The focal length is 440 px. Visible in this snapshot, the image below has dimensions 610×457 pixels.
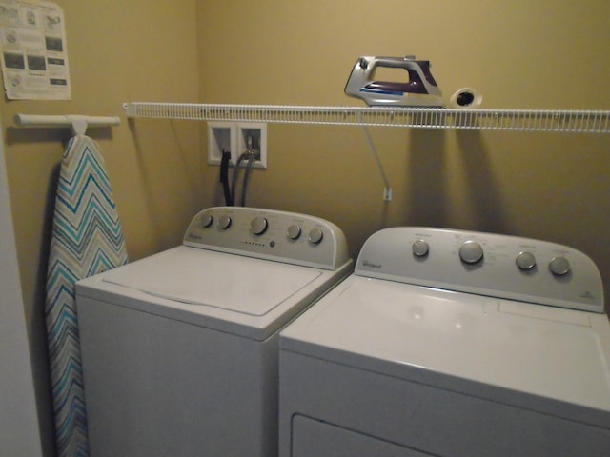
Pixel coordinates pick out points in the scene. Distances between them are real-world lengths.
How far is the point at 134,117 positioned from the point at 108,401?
0.91m

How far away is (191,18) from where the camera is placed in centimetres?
173

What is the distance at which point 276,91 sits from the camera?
1.66 m

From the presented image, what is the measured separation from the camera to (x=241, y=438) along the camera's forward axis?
1.07 meters

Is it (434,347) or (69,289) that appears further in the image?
(69,289)

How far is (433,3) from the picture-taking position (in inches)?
54.2

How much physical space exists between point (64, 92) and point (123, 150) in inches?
10.7

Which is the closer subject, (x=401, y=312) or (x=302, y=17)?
(x=401, y=312)

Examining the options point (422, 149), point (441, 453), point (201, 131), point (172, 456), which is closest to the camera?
point (441, 453)

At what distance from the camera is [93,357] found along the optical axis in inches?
49.6

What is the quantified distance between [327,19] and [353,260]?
0.83 m

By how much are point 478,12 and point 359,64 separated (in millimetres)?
429

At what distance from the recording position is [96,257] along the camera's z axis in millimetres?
1335

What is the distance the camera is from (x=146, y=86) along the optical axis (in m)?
1.56

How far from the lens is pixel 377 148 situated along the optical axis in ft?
5.06

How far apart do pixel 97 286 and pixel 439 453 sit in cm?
95

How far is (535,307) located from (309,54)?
1.09 meters

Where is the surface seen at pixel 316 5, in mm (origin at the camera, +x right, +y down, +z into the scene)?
(41, -771, 1529)

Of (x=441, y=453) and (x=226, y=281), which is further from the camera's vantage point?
(x=226, y=281)

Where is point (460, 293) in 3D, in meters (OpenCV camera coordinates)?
(0.43, 0.18, 1.23)

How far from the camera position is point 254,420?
1039 millimetres

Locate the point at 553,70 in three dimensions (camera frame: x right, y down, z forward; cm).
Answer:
(72, -46, 129)

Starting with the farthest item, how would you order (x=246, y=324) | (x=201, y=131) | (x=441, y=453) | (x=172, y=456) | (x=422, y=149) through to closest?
(x=201, y=131)
(x=422, y=149)
(x=172, y=456)
(x=246, y=324)
(x=441, y=453)
